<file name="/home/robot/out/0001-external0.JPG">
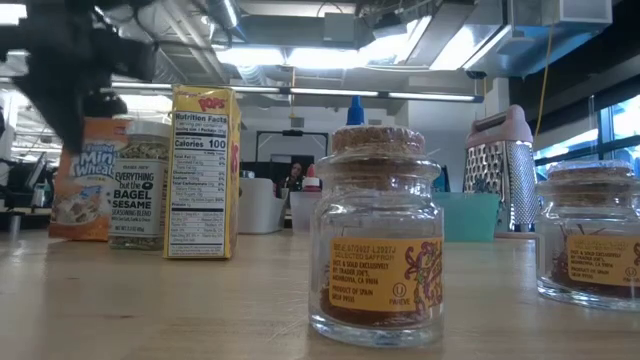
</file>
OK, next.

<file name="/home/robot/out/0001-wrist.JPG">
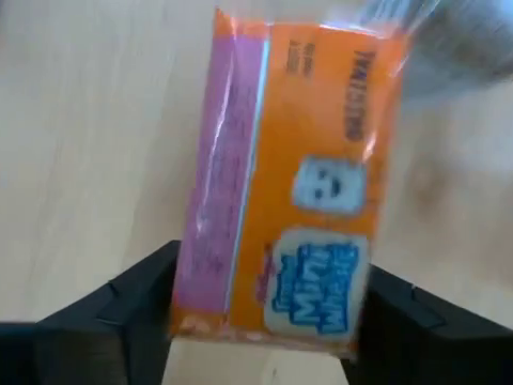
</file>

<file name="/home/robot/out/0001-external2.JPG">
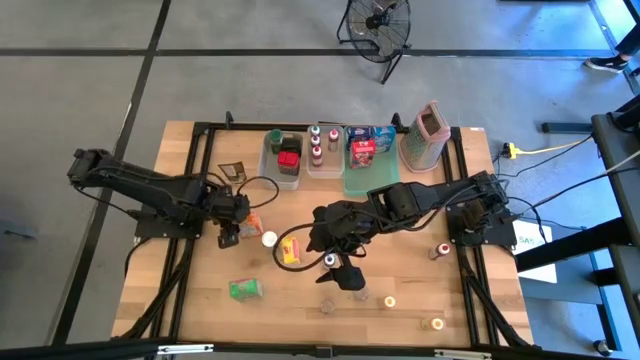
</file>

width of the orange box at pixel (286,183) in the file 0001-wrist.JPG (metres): 0.037
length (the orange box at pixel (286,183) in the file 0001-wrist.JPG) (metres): 0.064
